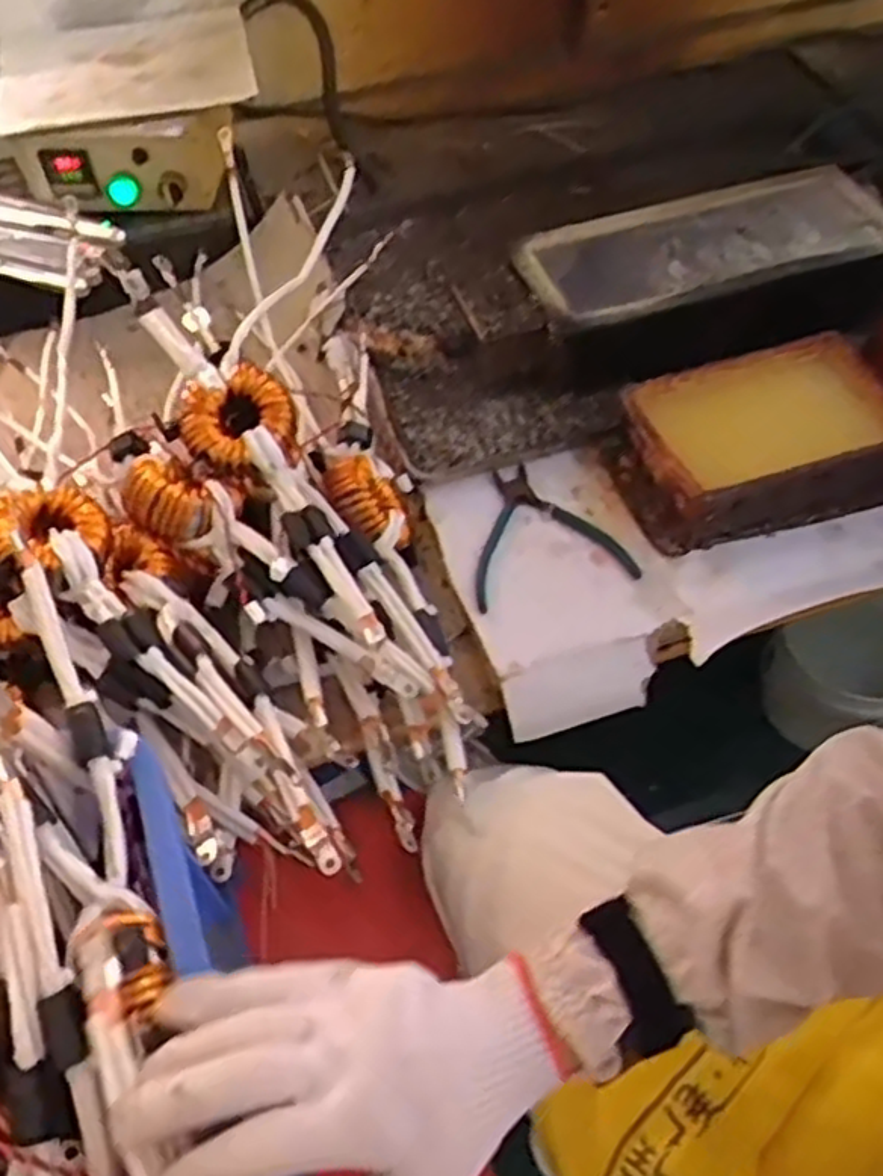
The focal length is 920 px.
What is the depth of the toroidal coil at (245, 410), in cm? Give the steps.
Edge pixels: (178, 418), (297, 418)
Real size across the line of sight ≈ 8.5 cm
Size in the image = 297 - 178 = 119 px
Depth = focal length × real size / size in the image = 920 × 8.5 / 119 = 65.7 cm
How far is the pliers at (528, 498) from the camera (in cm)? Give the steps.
Edge pixels: (475, 572), (641, 572)
Real size across the line of sight ≈ 13.3 cm
Size in the image = 641 - 475 = 166 px
Depth = focal length × real size / size in the image = 920 × 13.3 / 166 = 73.7 cm
